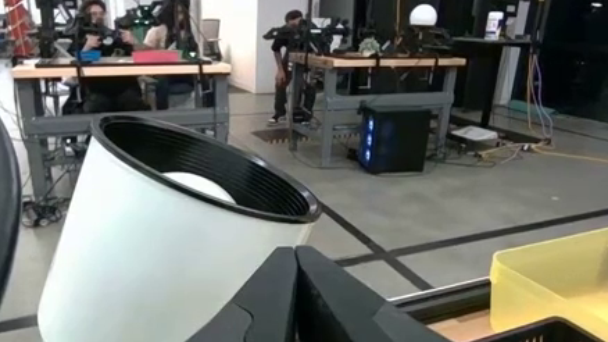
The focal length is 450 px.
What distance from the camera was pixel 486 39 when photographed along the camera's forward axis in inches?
145.72

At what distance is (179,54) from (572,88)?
4.54 meters

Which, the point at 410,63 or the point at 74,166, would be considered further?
the point at 410,63

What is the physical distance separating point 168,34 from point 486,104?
3.36 meters

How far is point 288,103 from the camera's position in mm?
4302

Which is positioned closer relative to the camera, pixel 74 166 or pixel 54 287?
pixel 54 287

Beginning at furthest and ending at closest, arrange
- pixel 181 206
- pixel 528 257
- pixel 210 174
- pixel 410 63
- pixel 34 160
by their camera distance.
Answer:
1. pixel 410 63
2. pixel 34 160
3. pixel 528 257
4. pixel 210 174
5. pixel 181 206

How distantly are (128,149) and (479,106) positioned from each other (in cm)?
528.2

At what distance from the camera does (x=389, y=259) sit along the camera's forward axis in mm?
2324

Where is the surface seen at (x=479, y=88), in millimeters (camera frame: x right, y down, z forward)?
(1827, -863, 4957)

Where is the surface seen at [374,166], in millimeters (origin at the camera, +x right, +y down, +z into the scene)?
(530, -35, 3558)

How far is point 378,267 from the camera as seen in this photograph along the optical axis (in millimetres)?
2243

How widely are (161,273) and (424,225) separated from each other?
2.70m

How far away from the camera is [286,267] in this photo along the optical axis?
0.297 feet

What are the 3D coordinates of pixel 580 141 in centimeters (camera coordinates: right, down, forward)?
(272.0, -29.0, 473.0)

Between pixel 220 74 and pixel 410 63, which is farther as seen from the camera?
pixel 410 63

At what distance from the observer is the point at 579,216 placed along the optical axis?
9.797ft

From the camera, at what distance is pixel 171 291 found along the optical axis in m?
0.15

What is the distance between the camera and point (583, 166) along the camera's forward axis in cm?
399.0

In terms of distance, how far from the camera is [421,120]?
11.602ft

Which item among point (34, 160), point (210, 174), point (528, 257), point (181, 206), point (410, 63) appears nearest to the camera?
point (181, 206)

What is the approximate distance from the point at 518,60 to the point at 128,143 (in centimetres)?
612.1

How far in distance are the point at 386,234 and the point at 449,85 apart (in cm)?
165.5
